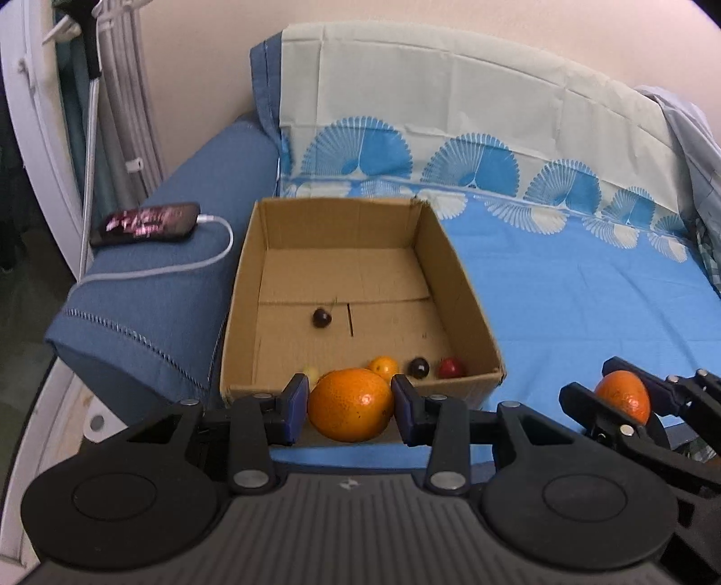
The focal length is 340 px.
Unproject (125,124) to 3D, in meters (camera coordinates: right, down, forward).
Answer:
(-0.576, -0.446, 0.617)

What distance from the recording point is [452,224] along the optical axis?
691mm

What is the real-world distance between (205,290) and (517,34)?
38.65 inches

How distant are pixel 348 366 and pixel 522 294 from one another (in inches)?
14.04

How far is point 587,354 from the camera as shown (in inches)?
18.13

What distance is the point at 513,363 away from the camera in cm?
45.3

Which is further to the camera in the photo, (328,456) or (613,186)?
(613,186)

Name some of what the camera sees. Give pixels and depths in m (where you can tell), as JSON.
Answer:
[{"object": "open cardboard box", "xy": [459, 270], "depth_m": 0.413}, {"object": "white charging cable", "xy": [162, 271]}, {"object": "dark cherry", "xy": [322, 317], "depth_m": 0.450}, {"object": "phone", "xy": [144, 224], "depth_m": 0.372}, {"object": "small yellow-orange fruit", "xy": [383, 366]}, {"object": "patterned blue sheet", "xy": [586, 306], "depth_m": 0.537}]

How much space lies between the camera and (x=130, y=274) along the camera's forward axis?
0.316 m

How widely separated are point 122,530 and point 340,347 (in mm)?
404

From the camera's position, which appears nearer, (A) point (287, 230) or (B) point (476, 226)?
(A) point (287, 230)

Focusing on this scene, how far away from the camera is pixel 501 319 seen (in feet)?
1.687

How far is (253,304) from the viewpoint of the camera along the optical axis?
1.441 feet

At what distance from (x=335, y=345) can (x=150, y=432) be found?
367mm

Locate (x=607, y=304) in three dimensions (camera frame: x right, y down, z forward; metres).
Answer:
(0.524, 0.009, 0.542)

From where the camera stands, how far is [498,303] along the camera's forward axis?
539 mm

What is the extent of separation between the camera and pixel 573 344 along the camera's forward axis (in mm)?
477

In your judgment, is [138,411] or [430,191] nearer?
[138,411]
